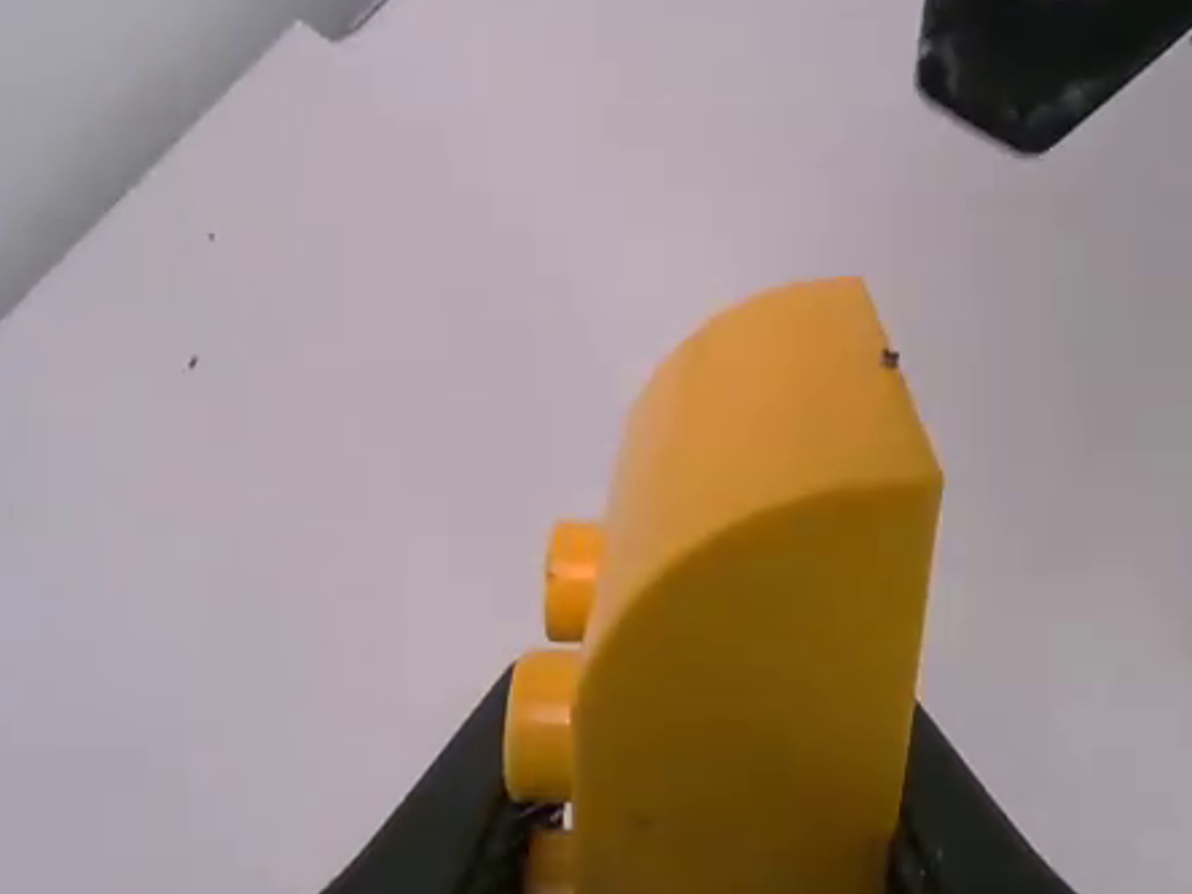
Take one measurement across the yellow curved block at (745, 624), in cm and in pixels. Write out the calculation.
Physical size ≈ 2.1 cm
Edges: (594, 605), (919, 647)
Size in pixels = √((919 - 594)² + (647 - 605)²) = 328 px
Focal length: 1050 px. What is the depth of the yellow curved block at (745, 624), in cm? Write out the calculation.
Distance from the camera = focal length · physical size / size in pixels = 1050 · 2.1 / 328 = 6.7 cm
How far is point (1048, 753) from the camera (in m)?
0.20
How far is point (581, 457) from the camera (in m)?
0.26
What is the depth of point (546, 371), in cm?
27.7
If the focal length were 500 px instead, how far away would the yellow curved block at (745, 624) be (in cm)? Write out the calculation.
Distance from the camera = focal length · physical size / size in pixels = 500 · 2.1 / 328 = 3.2 cm
